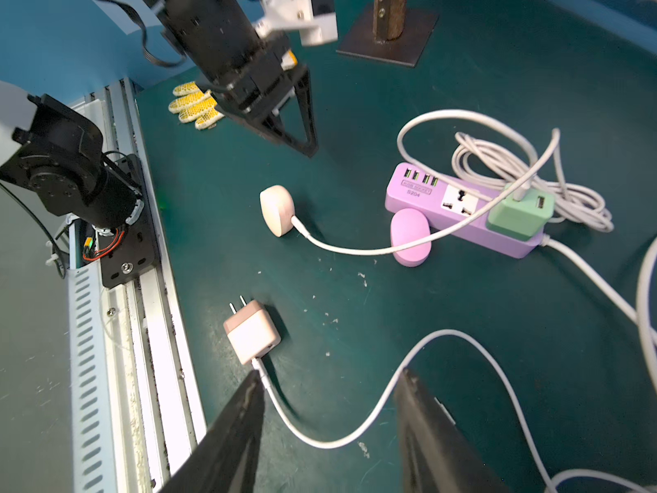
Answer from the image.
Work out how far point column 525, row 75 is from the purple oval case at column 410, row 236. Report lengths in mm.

327 mm

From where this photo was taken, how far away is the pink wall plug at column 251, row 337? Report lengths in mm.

282 mm

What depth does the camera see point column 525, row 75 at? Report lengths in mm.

407 mm

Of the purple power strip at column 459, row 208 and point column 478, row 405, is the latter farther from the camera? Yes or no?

no

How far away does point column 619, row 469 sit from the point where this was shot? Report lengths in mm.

231 mm

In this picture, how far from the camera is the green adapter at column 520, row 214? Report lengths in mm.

252 mm

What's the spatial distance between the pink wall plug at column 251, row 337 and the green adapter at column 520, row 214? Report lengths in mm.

277 mm

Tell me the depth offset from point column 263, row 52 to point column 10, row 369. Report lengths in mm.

116 mm

